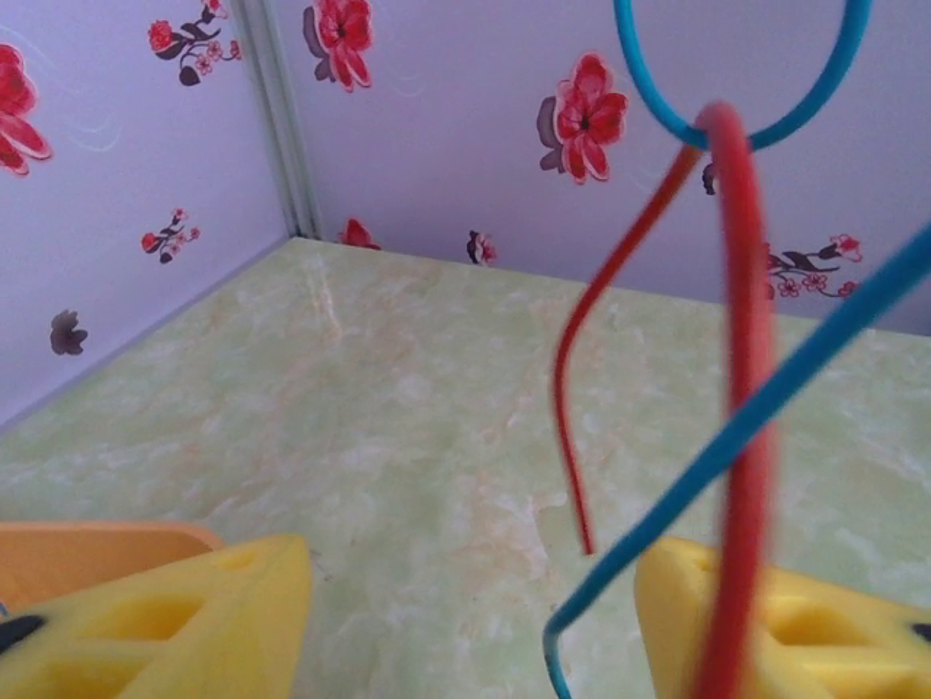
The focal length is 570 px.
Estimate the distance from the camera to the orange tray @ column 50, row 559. 0.290 m
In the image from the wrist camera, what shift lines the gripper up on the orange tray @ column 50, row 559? 0.216 m to the left / 0.163 m down
